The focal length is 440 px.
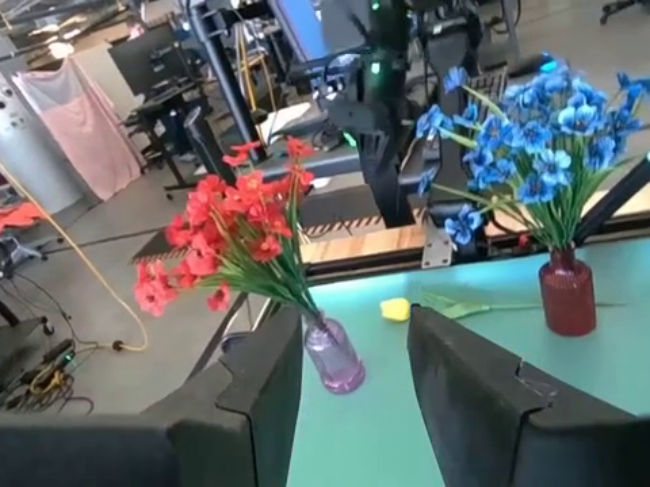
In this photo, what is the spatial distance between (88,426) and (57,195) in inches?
252.92

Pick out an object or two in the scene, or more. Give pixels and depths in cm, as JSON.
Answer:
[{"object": "red vase", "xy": [566, 294], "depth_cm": 52.7}]

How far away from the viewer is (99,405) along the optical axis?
2219 millimetres

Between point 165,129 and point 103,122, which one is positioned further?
point 103,122

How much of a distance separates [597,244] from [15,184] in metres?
6.06

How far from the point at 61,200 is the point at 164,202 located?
6.272 ft

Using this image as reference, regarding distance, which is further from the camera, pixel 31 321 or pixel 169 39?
pixel 169 39

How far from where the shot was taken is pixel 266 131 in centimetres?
122.9

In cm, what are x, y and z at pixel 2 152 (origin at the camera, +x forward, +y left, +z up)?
(499.7, 376.1, 106.5)

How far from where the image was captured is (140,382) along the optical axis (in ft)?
7.40

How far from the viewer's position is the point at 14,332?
302.3 centimetres

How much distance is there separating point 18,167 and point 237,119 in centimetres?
530.3

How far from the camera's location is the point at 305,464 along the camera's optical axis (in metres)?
0.55

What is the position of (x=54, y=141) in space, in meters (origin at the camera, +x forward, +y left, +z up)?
(5.282, 3.310, 1.253)

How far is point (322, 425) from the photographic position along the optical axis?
0.59 meters

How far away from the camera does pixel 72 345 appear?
110.94 inches

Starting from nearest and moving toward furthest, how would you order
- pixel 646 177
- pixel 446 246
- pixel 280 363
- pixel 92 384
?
pixel 280 363 → pixel 646 177 → pixel 446 246 → pixel 92 384

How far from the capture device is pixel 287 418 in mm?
84
